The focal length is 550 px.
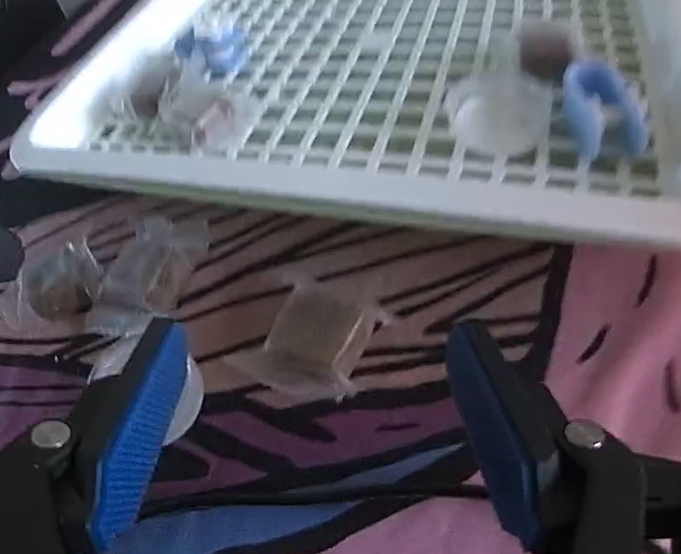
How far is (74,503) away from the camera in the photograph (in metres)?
0.07

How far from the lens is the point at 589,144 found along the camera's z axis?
0.17 meters

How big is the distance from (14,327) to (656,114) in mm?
285

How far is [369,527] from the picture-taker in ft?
0.46

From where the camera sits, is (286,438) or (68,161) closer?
(286,438)

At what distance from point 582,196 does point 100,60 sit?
0.844ft

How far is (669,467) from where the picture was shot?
76 millimetres

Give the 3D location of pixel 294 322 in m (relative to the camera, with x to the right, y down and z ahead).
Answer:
(-0.014, 0.014, 0.163)

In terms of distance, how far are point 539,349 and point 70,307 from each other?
174mm

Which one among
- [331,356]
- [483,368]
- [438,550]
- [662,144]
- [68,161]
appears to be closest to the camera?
[483,368]

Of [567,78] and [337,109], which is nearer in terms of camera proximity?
[567,78]

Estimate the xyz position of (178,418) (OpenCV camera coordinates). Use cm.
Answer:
(-5.2, 4.7, 16.9)

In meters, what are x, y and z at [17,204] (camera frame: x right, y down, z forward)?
(-0.178, -0.034, 0.260)

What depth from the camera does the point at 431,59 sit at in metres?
0.23

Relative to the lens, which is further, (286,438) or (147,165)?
(147,165)

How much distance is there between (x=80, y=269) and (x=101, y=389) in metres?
0.12

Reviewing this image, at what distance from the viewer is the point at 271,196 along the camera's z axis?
6.63 inches

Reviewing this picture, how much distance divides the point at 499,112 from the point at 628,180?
5.9 cm

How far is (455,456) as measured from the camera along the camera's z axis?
0.14m

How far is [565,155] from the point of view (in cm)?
18.4

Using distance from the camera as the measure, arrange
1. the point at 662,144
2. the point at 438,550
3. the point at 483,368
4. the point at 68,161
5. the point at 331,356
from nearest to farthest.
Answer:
the point at 483,368, the point at 438,550, the point at 331,356, the point at 662,144, the point at 68,161

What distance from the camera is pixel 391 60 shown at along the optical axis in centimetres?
24.1

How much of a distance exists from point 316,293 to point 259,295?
3.3 cm
